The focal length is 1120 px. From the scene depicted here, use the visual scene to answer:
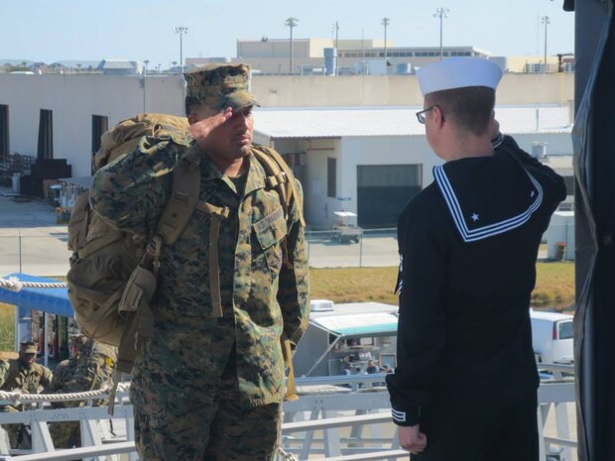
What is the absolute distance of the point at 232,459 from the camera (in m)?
3.66

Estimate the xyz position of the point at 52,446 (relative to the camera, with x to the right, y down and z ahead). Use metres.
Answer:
(-1.27, 1.07, 5.55)

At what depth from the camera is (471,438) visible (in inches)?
125

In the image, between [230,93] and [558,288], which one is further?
[558,288]

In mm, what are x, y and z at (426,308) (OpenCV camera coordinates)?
(325, 215, 3066)

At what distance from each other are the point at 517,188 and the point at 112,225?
4.07 ft

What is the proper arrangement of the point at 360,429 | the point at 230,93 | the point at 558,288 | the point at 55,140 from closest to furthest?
1. the point at 230,93
2. the point at 360,429
3. the point at 558,288
4. the point at 55,140

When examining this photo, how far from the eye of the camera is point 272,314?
373 cm

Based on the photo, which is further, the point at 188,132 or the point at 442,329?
the point at 188,132

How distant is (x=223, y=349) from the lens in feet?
11.8

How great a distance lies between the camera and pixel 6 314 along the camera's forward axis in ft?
76.0

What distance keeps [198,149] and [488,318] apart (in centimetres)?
110

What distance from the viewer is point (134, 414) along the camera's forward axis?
3693 millimetres

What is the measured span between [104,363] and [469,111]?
8263 millimetres

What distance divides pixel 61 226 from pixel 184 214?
36255mm

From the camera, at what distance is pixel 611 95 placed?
10.5ft

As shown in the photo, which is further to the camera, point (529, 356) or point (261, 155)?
point (261, 155)

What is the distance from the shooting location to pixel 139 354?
364cm

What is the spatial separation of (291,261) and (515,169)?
3.05 feet

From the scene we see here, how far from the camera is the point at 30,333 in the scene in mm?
17781

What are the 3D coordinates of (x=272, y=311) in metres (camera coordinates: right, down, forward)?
(-0.12, 0.27, 3.73)

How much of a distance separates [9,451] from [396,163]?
32.3m

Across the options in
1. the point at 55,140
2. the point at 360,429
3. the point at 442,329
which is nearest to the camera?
the point at 442,329
